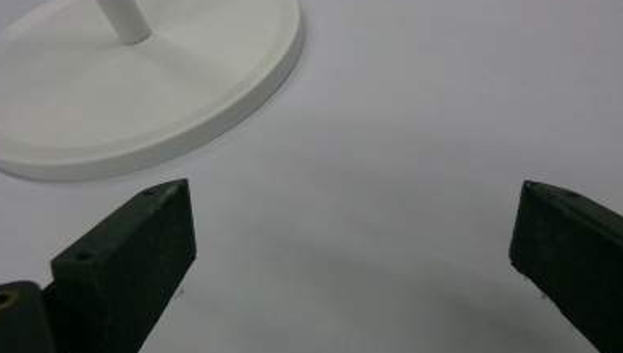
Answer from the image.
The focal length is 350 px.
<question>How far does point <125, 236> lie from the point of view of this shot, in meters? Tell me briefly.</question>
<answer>Looking through the camera, point <125, 236> is about 0.064 m away.</answer>
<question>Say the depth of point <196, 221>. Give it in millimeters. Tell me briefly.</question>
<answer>In camera coordinates, point <196, 221> has a depth of 138 mm.</answer>
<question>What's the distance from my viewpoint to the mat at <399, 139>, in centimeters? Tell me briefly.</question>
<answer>Looking through the camera, the mat at <399, 139> is about 15.1 cm away.</answer>
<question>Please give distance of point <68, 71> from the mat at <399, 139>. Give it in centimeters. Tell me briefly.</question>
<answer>The distance separating point <68, 71> and the mat at <399, 139> is roughly 19.1 cm.</answer>
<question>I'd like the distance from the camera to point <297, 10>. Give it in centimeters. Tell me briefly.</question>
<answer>From the viewpoint of this photo, point <297, 10> is 20.6 cm away.</answer>
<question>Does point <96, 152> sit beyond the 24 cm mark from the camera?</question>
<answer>no</answer>
